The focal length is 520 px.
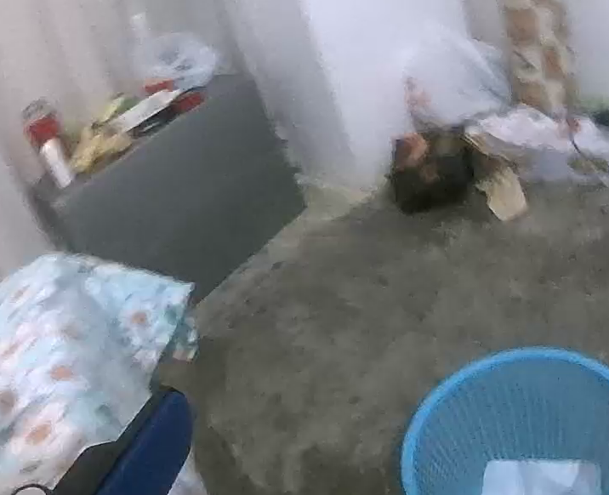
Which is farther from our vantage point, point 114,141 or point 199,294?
point 199,294

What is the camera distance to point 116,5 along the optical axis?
1.255 meters

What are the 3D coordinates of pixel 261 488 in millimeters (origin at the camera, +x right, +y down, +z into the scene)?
(-82, 389, 787)

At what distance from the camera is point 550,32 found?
3.622ft

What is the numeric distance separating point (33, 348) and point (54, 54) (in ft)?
3.521

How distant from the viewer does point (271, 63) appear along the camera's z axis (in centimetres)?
135.4

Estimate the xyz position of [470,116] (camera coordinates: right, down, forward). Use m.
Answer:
(0.421, -0.340, 1.269)

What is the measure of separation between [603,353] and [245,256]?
2.850 ft

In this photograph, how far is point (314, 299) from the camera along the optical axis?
3.645ft

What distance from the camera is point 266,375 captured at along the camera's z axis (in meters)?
0.987

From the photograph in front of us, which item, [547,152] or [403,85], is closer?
[547,152]

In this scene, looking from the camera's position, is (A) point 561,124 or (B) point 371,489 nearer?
(B) point 371,489

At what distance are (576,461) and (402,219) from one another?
76.2 cm

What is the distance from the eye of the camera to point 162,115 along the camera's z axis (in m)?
1.166

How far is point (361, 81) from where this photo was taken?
4.203 ft

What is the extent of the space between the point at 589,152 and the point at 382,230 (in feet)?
1.698

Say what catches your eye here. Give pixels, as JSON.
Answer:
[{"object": "round blue plastic mesh basket", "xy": [445, 414]}]

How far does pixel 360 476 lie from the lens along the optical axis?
74.0 cm
